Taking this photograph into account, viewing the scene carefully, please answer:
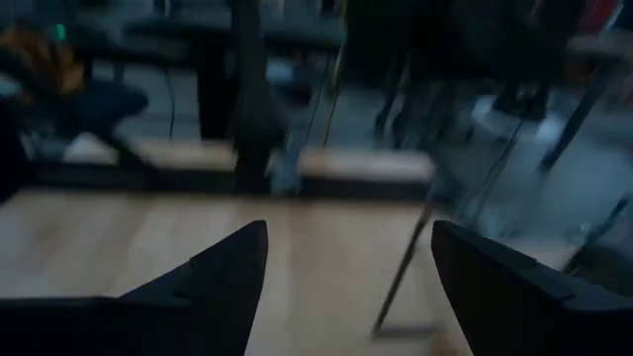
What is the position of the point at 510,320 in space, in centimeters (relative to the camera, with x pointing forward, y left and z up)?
(6.9, -4.1, -3.0)

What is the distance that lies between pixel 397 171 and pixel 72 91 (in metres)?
1.793

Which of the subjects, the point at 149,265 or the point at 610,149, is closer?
the point at 149,265

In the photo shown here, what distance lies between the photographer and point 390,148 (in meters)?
2.562

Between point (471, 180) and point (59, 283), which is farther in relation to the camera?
point (471, 180)

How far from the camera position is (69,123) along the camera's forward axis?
0.456m

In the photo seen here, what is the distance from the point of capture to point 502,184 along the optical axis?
2.354m

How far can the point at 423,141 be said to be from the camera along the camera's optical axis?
2637mm

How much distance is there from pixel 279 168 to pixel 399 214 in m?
0.234

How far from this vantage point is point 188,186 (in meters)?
0.545

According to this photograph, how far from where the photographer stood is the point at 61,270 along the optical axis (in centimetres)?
40.0

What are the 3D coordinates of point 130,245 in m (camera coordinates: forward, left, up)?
(0.447, 0.265, -0.092)

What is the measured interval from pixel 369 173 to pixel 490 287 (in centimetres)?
60.0

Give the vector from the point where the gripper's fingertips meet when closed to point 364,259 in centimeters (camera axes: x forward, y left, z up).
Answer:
(37.2, -5.7, -10.0)

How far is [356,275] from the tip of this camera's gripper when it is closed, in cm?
36.6

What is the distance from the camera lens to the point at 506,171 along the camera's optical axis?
253.6cm

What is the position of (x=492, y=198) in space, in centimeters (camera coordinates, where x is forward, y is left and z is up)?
(217.3, -117.0, -12.3)

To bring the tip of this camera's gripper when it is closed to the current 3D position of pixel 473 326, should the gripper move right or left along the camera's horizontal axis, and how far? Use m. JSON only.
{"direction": "right", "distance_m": 0.029}

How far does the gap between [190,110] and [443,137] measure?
7.302 feet

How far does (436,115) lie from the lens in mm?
2497

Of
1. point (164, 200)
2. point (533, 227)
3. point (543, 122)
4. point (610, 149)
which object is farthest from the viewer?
point (610, 149)

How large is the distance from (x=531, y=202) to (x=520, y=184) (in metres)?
0.240

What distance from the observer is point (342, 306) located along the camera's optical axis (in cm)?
40.8

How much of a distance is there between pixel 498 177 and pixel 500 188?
180 mm

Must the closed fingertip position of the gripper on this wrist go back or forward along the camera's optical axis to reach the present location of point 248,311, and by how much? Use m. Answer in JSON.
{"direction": "back", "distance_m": 0.021}

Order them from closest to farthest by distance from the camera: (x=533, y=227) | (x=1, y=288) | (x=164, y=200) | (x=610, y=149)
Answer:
(x=1, y=288) → (x=164, y=200) → (x=533, y=227) → (x=610, y=149)

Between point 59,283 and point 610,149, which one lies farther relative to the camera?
point 610,149
